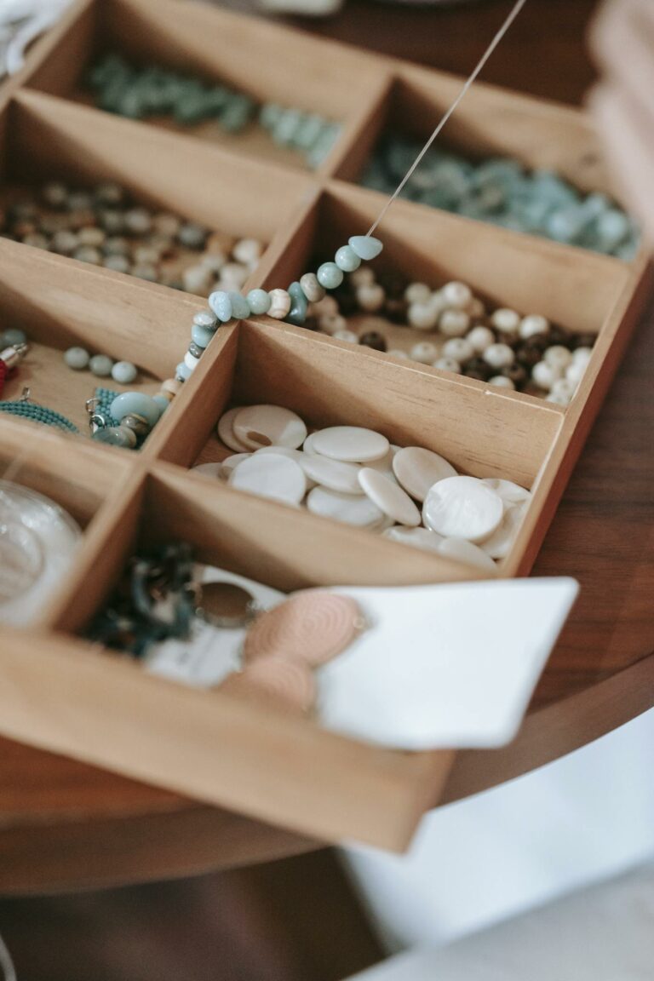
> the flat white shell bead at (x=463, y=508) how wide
About 2cm.
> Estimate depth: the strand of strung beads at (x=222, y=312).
About 37cm.
